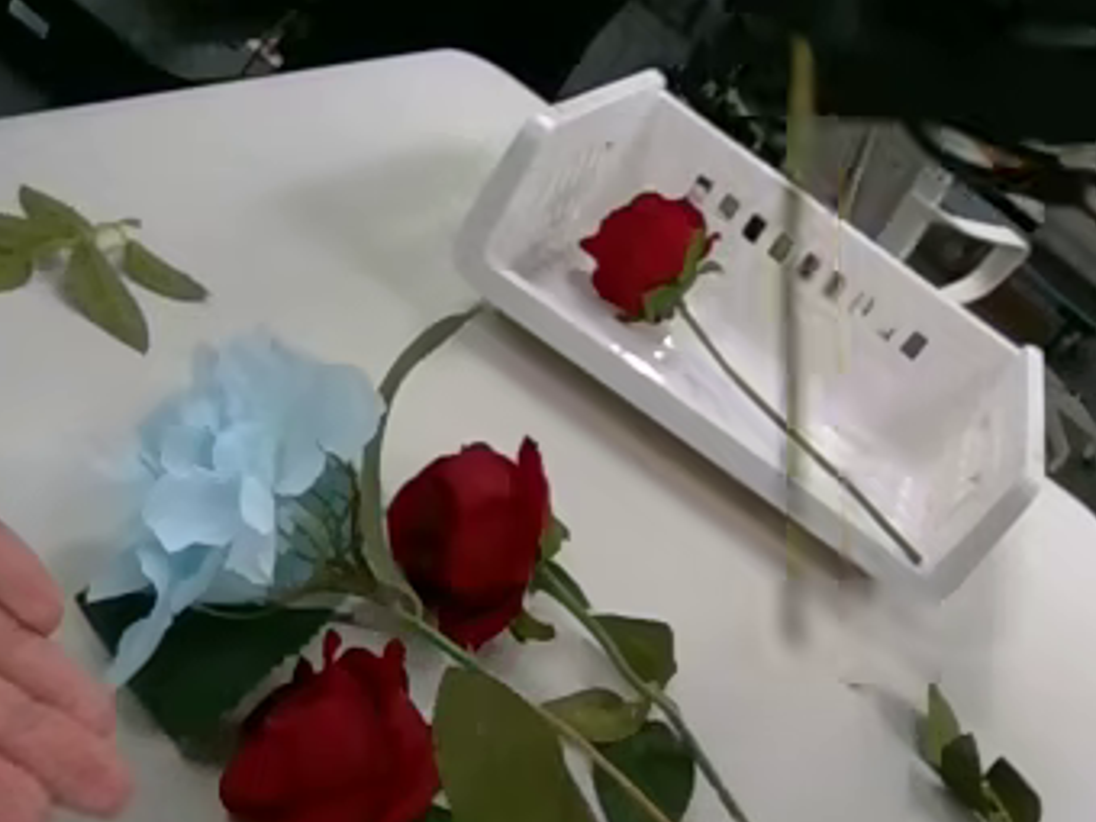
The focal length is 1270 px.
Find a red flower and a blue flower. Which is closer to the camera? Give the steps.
Red flower: at (649, 243), depth ≈ 84.9 cm
Blue flower: at (217, 488), depth ≈ 40.4 cm
Compare the depths: 40.4 < 84.9
Closer: blue flower
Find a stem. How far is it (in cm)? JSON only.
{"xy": [685, 317], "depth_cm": 92.7}
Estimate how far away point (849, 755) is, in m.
0.643
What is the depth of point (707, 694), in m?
0.616
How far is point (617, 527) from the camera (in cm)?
68.3
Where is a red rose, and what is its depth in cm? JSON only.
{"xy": [327, 781], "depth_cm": 39.7}
